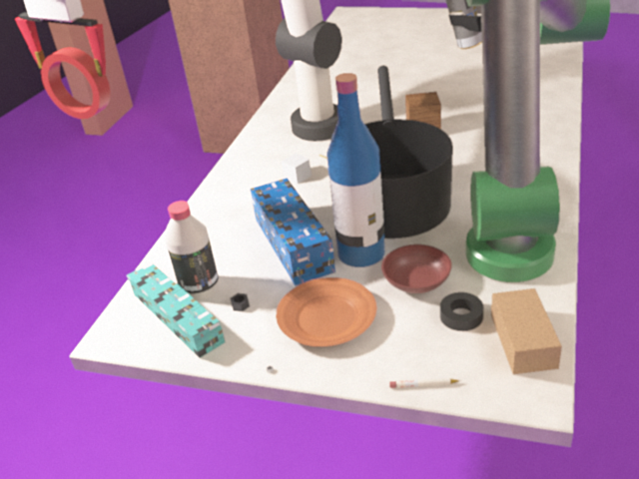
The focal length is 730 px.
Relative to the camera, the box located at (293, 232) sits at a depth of 110.8 cm.
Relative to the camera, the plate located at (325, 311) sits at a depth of 105.0 cm.
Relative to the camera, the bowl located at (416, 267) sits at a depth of 110.7 cm.
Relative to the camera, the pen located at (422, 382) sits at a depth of 91.8 cm.
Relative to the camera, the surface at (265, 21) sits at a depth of 276.7 cm.
